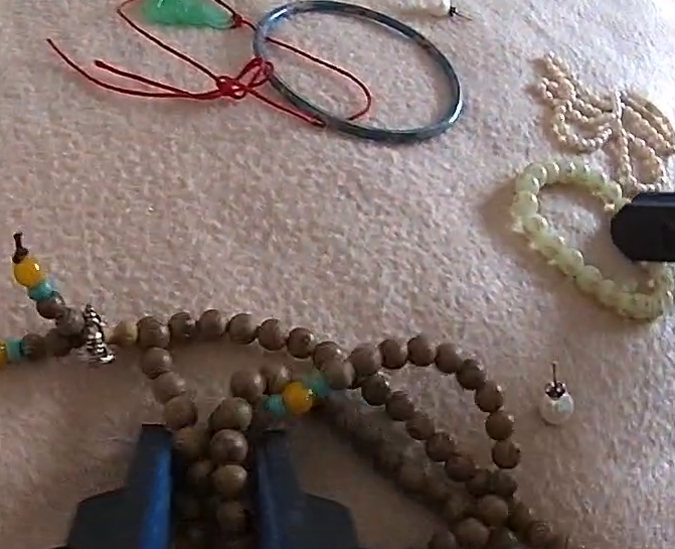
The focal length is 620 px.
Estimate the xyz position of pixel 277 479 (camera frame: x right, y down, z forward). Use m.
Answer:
(-0.009, 0.034, 0.098)

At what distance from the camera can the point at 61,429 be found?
0.109 meters

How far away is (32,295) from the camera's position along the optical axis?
0.369 feet

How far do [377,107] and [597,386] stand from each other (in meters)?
0.102

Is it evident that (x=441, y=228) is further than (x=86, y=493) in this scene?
Yes

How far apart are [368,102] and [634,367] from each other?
0.109m

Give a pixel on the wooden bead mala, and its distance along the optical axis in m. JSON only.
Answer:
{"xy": [308, 401], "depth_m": 0.123}

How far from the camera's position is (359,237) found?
6.11 inches

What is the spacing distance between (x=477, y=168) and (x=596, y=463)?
91 mm

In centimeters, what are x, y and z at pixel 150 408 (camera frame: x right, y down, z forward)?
(-3.6, 2.7, 11.7)

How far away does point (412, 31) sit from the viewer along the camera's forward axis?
0.696ft

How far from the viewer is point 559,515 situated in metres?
0.131

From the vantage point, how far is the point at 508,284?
0.162m

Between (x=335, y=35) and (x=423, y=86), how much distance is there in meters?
0.034

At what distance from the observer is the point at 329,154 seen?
168 mm

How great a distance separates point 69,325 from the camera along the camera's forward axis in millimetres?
114

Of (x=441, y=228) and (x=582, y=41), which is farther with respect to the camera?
(x=582, y=41)

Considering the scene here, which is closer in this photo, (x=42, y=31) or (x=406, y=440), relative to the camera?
(x=406, y=440)
